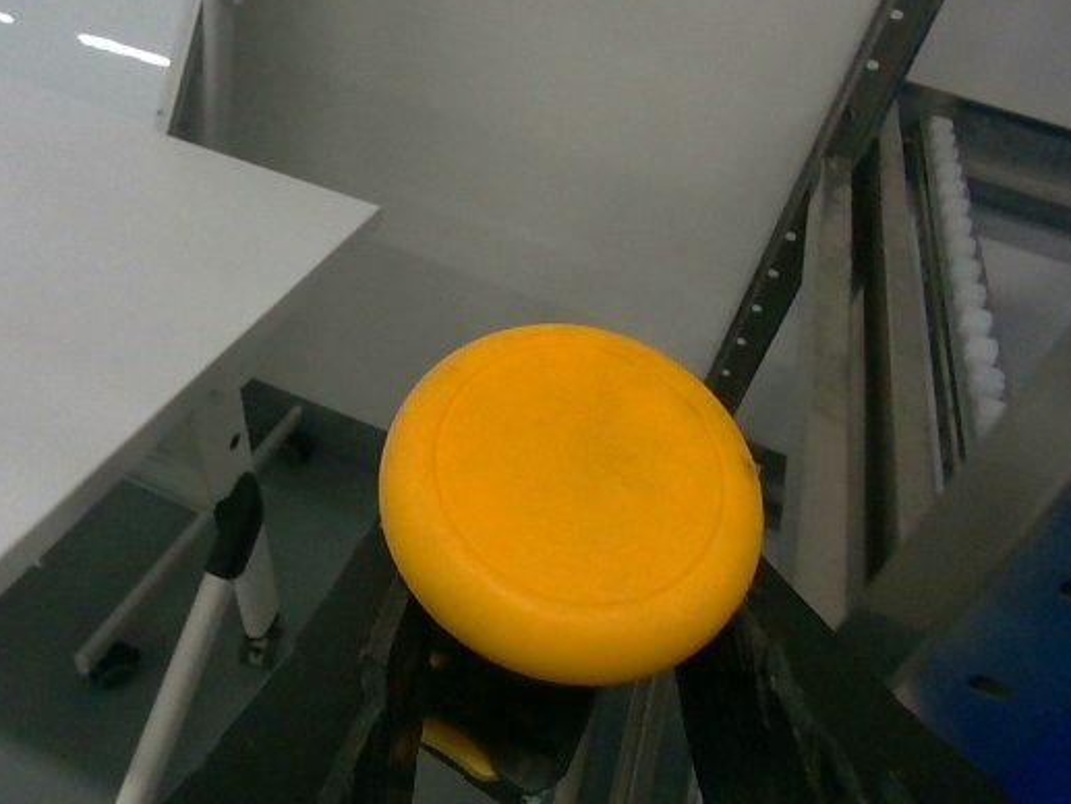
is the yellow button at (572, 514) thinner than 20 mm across No.
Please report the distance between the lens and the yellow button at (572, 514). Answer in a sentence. The camera sees the yellow button at (572, 514) at a depth of 2.9 in.
